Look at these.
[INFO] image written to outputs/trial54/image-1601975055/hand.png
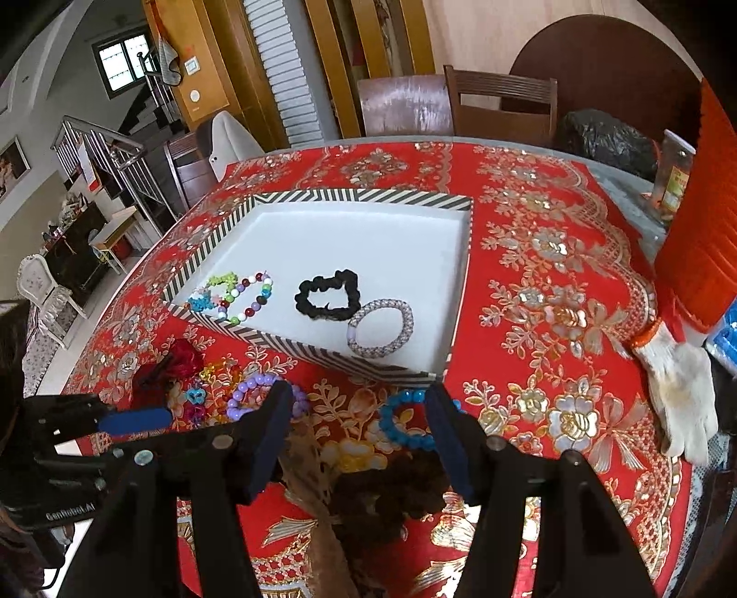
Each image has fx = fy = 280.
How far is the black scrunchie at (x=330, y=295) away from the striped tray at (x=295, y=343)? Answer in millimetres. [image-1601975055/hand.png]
85 mm.

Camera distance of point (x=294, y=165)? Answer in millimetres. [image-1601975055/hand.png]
565 mm.

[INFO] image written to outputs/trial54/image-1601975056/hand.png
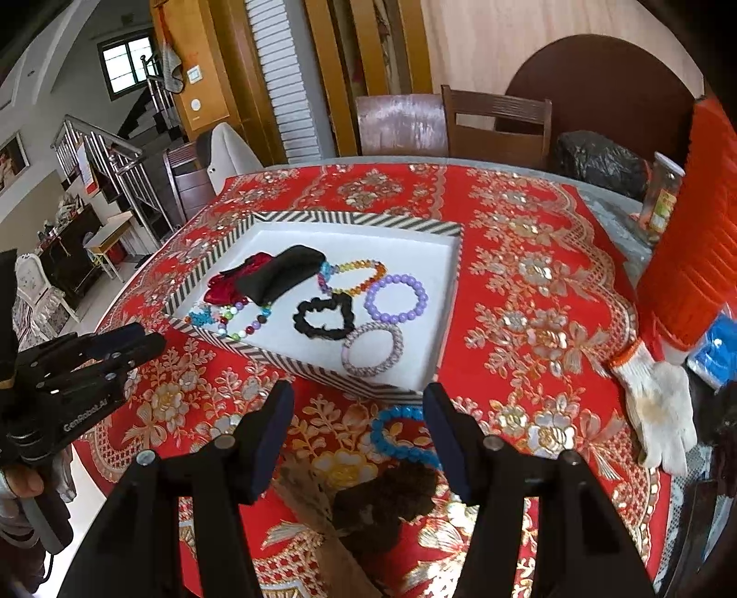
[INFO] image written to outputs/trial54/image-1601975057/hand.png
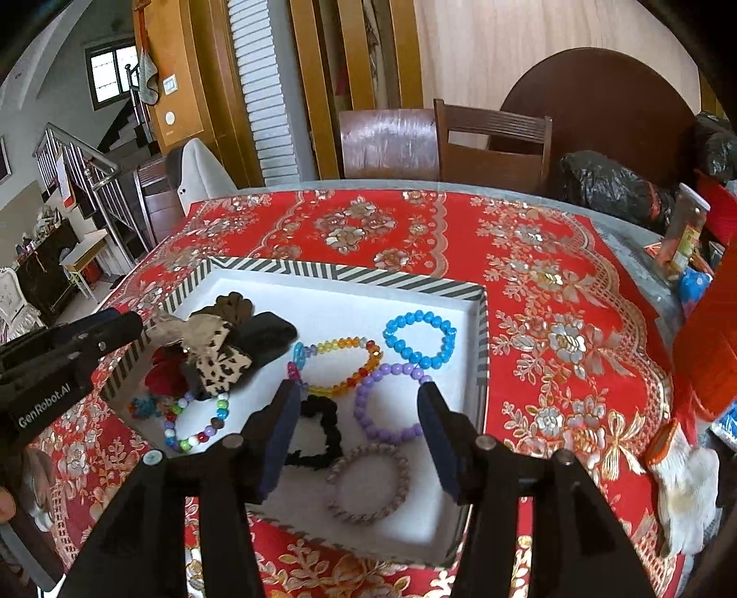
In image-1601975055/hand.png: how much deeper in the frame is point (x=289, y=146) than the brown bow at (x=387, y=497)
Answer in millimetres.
1017 mm.

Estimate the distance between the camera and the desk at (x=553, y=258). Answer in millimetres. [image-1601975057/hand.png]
318 mm.

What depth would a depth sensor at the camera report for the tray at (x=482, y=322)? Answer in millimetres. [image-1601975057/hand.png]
223 mm.

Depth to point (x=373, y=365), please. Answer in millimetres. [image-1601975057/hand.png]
230 mm.

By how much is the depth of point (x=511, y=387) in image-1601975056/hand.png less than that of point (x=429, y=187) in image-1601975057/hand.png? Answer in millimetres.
294 mm.

